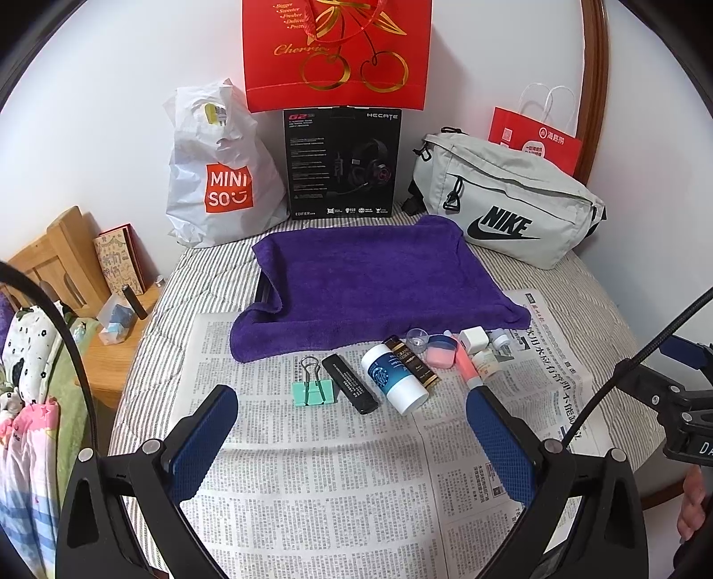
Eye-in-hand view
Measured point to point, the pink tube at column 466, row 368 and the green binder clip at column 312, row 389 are 19 cm apart.
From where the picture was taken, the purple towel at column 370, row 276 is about 42 cm away.
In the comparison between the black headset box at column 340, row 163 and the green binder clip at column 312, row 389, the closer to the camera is the green binder clip.
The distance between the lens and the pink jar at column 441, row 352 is 32 cm.
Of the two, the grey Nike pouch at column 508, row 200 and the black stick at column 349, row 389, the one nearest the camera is the black stick.
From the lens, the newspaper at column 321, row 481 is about 23 cm away.
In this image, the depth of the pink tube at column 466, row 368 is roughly 31 cm.
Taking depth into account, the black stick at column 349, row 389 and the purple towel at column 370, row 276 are 19 cm apart.
